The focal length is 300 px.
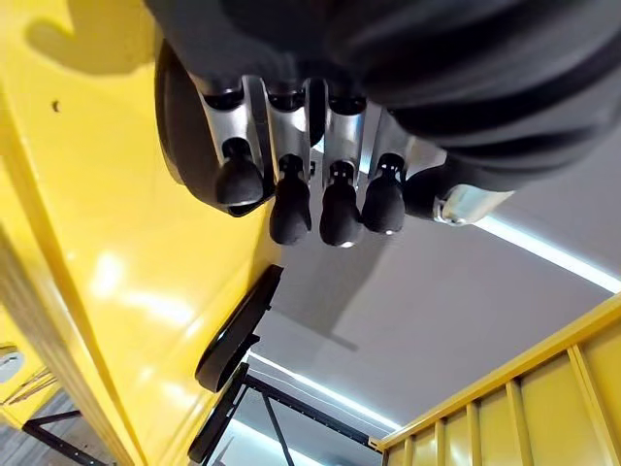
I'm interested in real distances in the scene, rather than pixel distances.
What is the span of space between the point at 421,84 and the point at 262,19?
0.034 metres

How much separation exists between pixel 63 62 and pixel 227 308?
0.439 metres

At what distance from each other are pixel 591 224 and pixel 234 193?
1030 mm

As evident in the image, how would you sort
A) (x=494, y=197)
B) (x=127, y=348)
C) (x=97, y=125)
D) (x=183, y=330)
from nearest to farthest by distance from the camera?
(x=494, y=197), (x=97, y=125), (x=127, y=348), (x=183, y=330)

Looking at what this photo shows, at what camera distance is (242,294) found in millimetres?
570

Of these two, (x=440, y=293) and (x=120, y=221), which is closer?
(x=120, y=221)

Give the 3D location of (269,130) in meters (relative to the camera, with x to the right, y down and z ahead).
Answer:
(-0.018, -0.046, 0.115)

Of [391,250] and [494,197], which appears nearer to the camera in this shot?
[494,197]

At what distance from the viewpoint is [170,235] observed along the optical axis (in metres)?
0.275

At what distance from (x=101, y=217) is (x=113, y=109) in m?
0.069

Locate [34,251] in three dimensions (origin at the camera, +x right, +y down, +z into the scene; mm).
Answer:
(-159, 1, 169)

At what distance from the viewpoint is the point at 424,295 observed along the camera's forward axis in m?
1.081

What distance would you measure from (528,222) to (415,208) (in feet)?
3.017

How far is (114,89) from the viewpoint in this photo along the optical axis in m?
0.170

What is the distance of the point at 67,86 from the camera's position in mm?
145

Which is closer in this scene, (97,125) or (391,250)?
(97,125)

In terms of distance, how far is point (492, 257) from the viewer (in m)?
0.925

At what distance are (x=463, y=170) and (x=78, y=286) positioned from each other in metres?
0.241

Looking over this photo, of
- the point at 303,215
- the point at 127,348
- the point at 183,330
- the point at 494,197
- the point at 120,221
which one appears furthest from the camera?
the point at 183,330

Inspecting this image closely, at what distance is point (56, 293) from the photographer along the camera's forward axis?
0.195m

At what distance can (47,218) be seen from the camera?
0.165m

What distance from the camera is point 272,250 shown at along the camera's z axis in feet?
2.079

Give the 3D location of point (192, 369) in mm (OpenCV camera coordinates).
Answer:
(-209, 200, 508)
